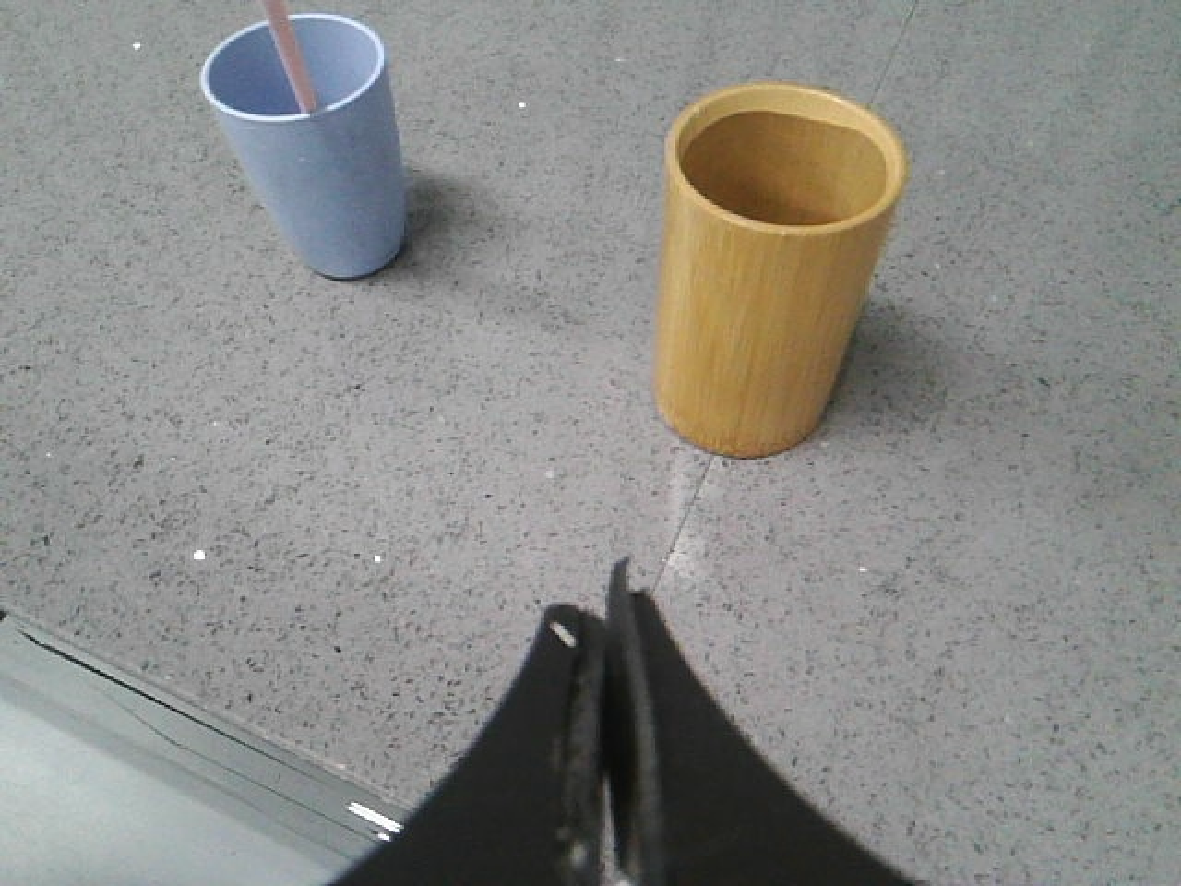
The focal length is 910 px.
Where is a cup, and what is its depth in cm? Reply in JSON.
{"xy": [316, 150], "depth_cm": 38.4}
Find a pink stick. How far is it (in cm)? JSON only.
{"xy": [288, 56], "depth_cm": 35.3}
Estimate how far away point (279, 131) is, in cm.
37.3
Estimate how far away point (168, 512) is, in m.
0.389
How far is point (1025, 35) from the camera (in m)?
0.577
